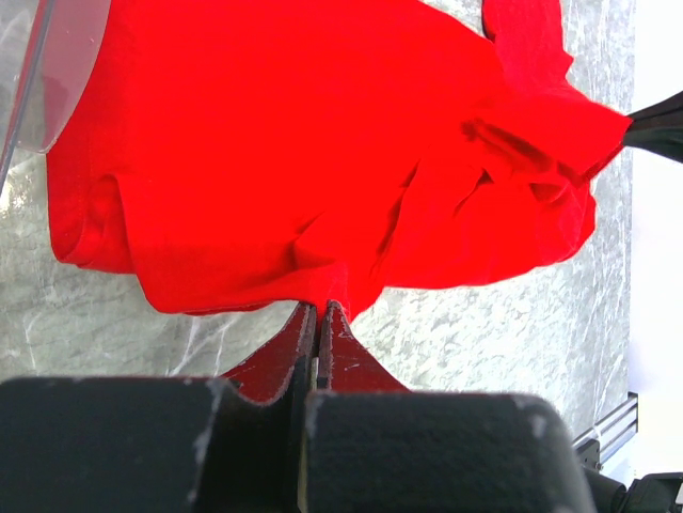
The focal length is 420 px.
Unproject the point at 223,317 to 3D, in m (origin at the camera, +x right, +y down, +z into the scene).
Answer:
(-0.073, 0.037, 0.262)

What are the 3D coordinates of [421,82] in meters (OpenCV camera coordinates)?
(0.068, -0.148, 0.349)

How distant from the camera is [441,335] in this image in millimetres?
394

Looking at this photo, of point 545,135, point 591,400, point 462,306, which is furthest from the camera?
point 591,400

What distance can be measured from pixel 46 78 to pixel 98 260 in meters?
0.10

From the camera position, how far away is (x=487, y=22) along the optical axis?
41.7 cm

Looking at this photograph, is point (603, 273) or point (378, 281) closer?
point (378, 281)

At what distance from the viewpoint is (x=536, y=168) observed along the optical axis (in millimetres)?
381

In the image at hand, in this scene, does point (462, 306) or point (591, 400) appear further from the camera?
point (591, 400)

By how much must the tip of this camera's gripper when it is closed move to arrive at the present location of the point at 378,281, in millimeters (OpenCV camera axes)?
(34, -1, 159)

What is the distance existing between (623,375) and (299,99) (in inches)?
28.76

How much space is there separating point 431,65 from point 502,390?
1.122 feet

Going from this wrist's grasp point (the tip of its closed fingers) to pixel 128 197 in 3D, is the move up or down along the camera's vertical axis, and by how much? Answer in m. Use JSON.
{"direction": "up", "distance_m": 0.050}

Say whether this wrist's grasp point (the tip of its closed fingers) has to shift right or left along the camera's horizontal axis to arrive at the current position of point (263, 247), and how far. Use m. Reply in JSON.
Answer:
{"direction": "left", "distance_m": 0.042}

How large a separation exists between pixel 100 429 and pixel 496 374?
0.48 meters

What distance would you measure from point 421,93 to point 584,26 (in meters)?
0.38

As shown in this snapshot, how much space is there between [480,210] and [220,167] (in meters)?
0.23

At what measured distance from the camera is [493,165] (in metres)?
0.37

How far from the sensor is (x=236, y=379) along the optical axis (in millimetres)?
78

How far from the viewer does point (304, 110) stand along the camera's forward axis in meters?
0.28

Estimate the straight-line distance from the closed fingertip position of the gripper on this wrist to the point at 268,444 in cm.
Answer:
9.9

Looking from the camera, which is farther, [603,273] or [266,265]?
[603,273]

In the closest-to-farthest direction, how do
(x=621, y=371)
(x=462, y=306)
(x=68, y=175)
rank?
(x=68, y=175), (x=462, y=306), (x=621, y=371)

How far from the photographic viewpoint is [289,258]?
270mm

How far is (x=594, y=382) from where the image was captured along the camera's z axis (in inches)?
24.76

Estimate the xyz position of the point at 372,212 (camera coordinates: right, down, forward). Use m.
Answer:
(0.025, -0.035, 0.313)

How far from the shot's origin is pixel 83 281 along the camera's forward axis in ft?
0.70
